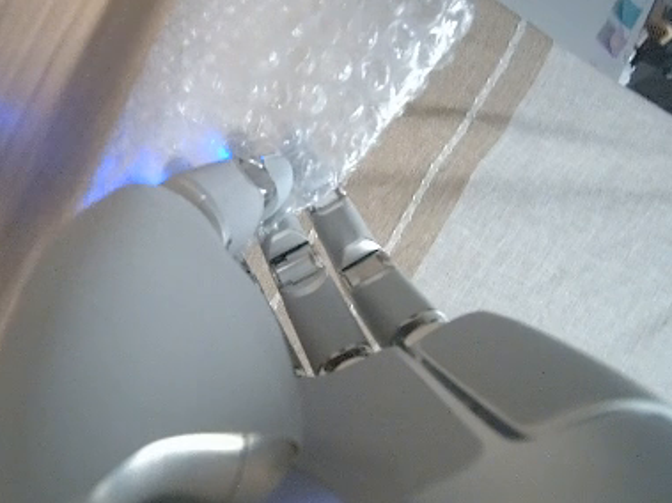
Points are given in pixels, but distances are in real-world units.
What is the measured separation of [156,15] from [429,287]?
0.54m

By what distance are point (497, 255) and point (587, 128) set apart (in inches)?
8.88

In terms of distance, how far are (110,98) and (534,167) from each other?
66.3 cm

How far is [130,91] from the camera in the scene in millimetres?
165

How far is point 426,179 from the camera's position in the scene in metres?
0.66

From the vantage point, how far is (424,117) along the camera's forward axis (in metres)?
0.67

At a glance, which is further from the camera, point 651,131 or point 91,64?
point 651,131

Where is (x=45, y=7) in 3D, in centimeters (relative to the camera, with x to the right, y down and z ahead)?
(-8.7, -6.8, 10.7)

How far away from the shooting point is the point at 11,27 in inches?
3.87

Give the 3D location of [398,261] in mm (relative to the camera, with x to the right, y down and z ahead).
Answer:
(87, 16, 638)

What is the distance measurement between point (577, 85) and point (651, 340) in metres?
0.37

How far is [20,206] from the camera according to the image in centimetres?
12.8

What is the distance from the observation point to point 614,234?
70.4 centimetres

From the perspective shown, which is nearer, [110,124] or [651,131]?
[110,124]

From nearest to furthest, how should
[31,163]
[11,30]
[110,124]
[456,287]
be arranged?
[11,30]
[31,163]
[110,124]
[456,287]

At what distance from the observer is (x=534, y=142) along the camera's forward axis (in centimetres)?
69.9

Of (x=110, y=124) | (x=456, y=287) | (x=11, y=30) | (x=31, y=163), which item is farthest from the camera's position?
(x=456, y=287)

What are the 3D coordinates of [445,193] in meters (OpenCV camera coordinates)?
(0.157, -0.078, 0.665)

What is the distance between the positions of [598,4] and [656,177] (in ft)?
3.34

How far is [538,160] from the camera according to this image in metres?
0.70

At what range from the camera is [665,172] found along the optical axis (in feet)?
2.39

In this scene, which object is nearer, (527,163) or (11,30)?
(11,30)

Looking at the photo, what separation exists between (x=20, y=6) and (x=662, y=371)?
83.6cm
